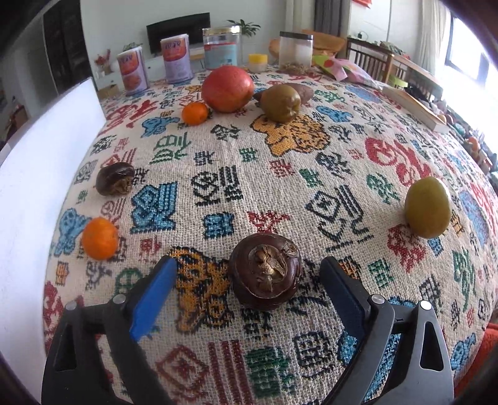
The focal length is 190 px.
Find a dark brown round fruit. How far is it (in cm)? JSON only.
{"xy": [267, 276], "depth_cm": 8.8}
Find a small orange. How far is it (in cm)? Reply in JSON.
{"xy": [100, 238], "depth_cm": 10.4}
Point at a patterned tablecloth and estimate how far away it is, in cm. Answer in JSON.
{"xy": [249, 174], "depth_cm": 16.4}
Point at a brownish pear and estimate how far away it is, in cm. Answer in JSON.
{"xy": [280, 103], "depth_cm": 19.5}
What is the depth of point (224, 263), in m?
0.118
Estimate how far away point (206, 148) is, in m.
0.190
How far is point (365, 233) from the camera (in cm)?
12.7
